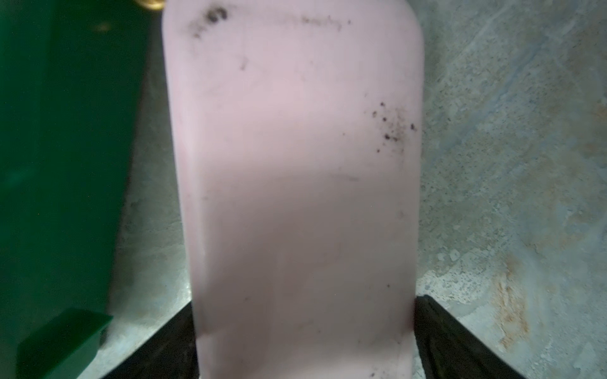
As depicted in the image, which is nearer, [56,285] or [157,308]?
[56,285]

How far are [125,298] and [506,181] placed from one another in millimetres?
215

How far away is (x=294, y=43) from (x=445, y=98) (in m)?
0.087

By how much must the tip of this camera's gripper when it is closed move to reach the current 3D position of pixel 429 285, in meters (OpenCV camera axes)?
(0.070, 0.001, 0.026)

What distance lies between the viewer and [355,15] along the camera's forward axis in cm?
6.3

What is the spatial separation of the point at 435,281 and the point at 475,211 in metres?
0.042

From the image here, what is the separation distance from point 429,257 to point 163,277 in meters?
0.147

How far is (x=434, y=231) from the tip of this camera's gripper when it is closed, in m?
0.079

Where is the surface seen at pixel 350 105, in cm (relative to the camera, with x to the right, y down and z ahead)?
(1.4, -2.4, 6.6)

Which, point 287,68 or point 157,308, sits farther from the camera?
point 157,308

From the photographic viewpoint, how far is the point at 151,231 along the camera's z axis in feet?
0.368

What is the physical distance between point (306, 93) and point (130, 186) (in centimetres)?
10.4

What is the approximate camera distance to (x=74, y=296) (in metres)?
0.097

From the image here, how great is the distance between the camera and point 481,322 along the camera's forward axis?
0.411 feet

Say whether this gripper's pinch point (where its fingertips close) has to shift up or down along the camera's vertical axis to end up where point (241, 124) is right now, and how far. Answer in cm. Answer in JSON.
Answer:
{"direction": "up", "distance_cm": 6.8}

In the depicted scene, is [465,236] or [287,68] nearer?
[287,68]

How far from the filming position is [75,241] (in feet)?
0.292

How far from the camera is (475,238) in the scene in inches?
4.63

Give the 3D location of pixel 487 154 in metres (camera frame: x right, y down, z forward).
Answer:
(0.095, -0.016, 0.111)

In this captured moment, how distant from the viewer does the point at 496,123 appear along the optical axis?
0.109m

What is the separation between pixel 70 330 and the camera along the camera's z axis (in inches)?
3.74

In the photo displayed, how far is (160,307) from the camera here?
119mm

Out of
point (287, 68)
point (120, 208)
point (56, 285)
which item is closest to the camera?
point (287, 68)

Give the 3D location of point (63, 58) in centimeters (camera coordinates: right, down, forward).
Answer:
(-7.6, -3.8, 6.7)

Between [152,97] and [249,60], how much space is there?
71mm

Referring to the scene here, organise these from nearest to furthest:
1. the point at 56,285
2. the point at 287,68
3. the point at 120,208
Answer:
the point at 287,68, the point at 56,285, the point at 120,208

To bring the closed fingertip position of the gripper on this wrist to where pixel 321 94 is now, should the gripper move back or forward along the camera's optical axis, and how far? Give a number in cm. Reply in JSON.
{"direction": "back", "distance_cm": 3.1}
